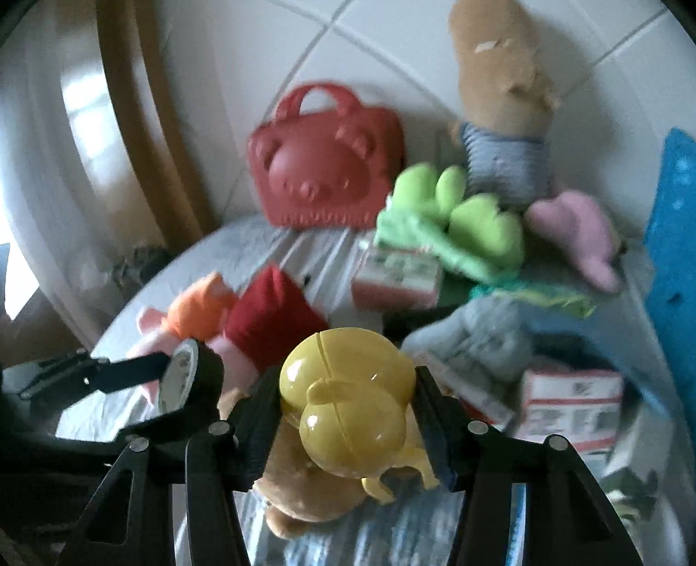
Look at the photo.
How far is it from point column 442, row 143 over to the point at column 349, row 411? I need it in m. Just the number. 0.571
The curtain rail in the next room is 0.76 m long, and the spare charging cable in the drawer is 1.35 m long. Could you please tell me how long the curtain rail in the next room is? The curtain rail in the next room is 0.76 m long.
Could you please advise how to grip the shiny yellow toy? Gently but firmly, from both sides.
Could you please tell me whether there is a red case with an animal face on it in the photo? Yes, there is.
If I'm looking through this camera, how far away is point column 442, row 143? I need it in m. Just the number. 0.507
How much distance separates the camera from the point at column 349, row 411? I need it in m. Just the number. 0.073
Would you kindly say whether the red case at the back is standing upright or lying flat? The red case is standing upright.
